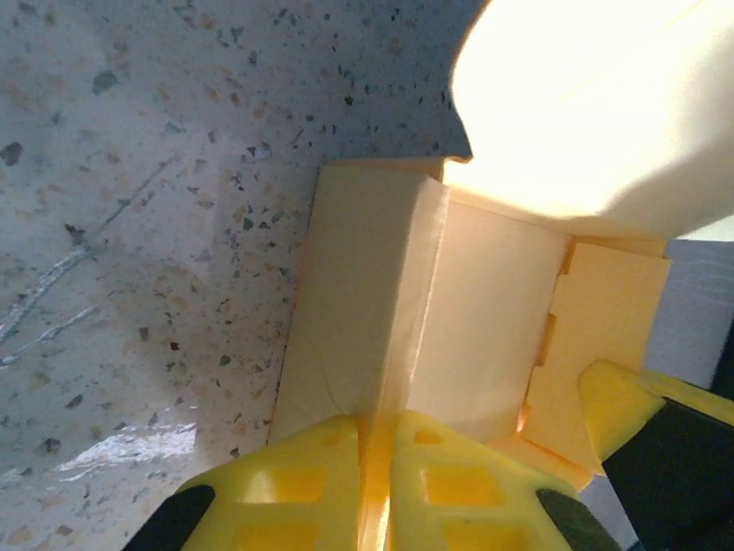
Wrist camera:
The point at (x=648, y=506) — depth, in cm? The point at (x=648, y=506) sits about 16.0 cm away.
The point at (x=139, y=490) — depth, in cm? The point at (x=139, y=490) sits about 9.8 cm away.
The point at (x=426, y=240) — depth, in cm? The point at (x=426, y=240) sits about 8.6 cm away.
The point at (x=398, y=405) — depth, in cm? The point at (x=398, y=405) sits about 8.8 cm away.
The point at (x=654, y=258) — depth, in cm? The point at (x=654, y=258) sits about 18.0 cm away.
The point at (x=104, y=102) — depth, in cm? The point at (x=104, y=102) sits about 7.7 cm away.
